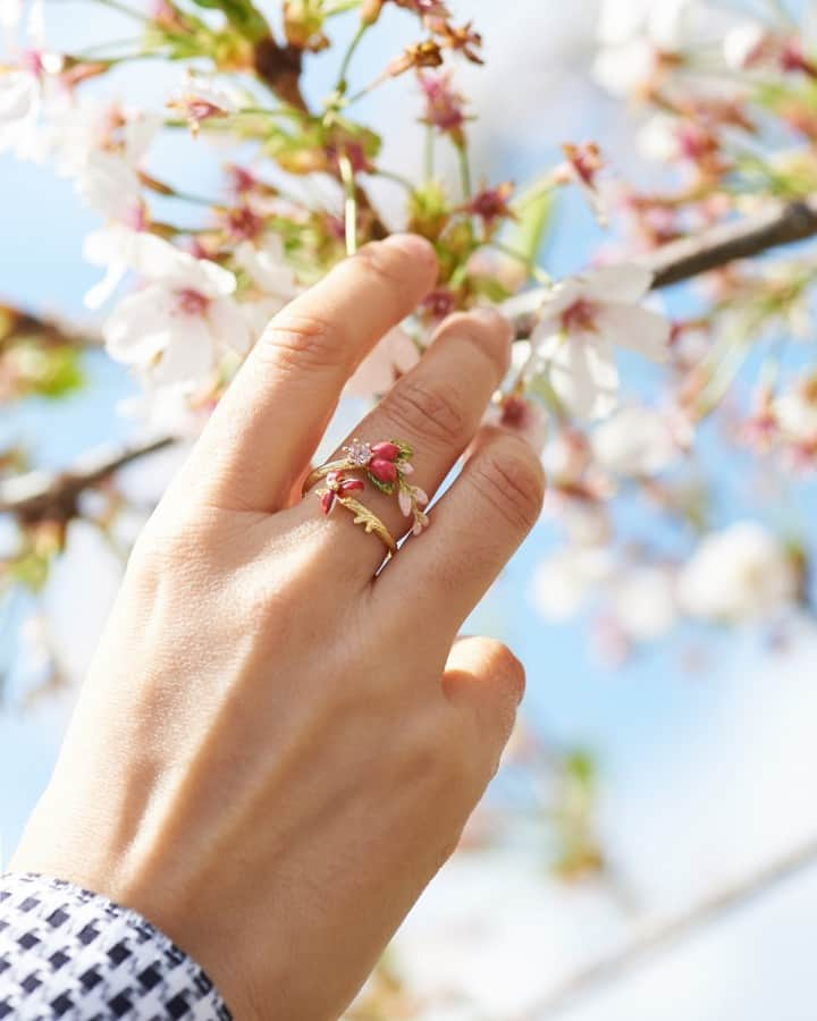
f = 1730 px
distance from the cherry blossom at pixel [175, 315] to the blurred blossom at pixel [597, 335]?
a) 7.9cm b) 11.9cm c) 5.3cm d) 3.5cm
a

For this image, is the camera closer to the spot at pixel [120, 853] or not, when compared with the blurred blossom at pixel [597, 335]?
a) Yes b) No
a

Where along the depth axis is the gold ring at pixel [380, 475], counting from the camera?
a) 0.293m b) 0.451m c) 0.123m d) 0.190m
a

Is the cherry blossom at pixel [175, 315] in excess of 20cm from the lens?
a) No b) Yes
b

